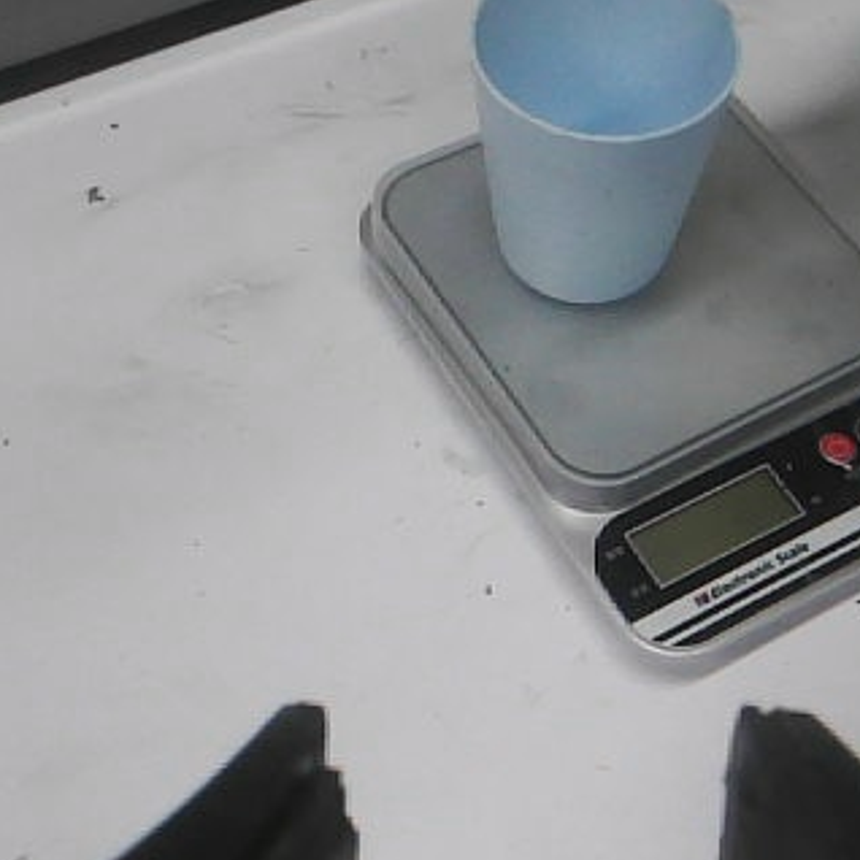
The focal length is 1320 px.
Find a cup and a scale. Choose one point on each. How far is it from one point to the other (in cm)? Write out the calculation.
Cup: at (601, 50), depth ≈ 40.4 cm
Scale: at (742, 442), depth ≈ 41.5 cm
Difference across the image ≈ 12.7 cm
Depth difference = 41.5 - 40.4 = 1.1 cm
Straight-line distance = √(difference across the image² + depth difference²) = √(12.7² + 1.1²) = 12.7 cm
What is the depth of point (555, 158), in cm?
35.6
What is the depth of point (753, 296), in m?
0.432
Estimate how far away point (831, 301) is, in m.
0.433
